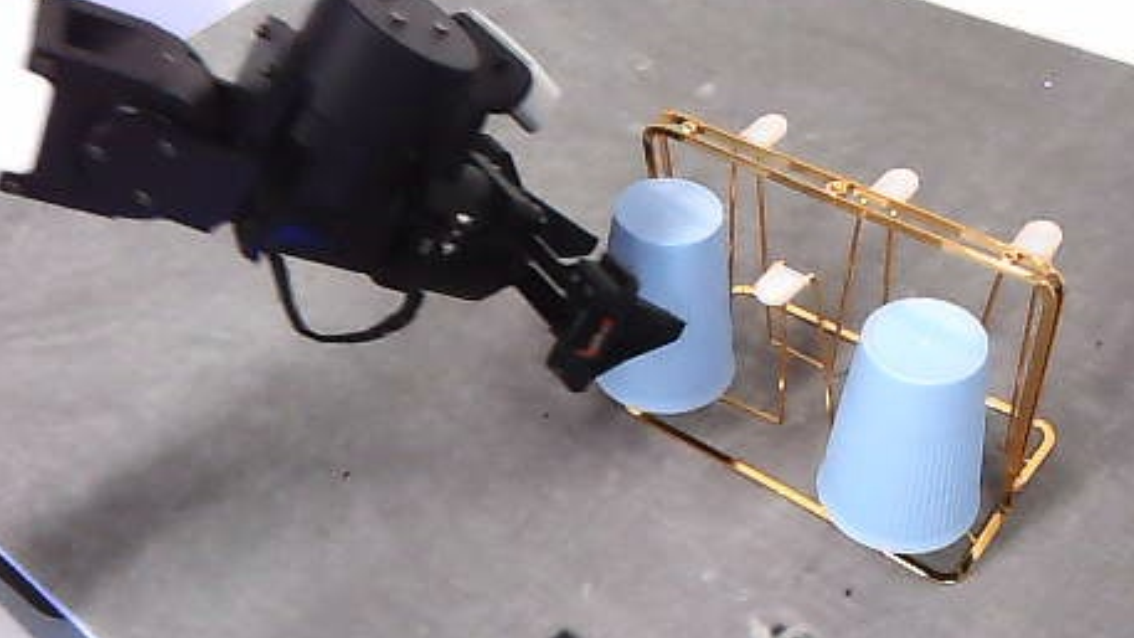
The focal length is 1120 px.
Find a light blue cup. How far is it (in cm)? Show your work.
Location: (901, 467)
Endpoints: (894, 549), (912, 299)
Size in the image = √((912 − 894)² + (549 − 299)²) = 251 px
Physical size ≈ 12.2 cm
Depth = focal length × physical size / size in the image = 1120 × 12.2 / 251 = 54.4 cm
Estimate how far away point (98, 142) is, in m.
0.376
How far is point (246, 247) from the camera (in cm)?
44.2
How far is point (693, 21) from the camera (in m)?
0.916
